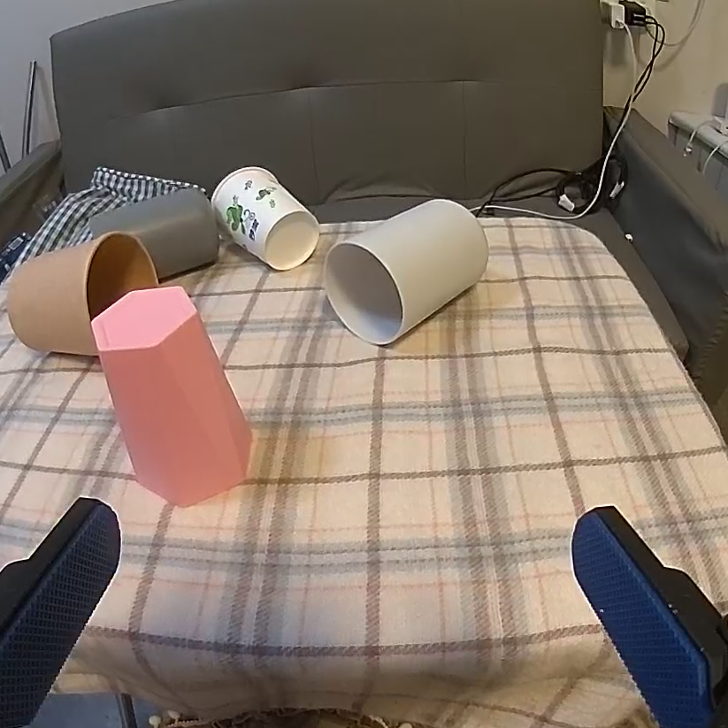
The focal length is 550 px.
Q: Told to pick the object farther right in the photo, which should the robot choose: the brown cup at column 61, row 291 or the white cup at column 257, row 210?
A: The white cup
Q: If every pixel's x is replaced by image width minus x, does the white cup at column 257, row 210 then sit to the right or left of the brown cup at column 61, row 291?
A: Left
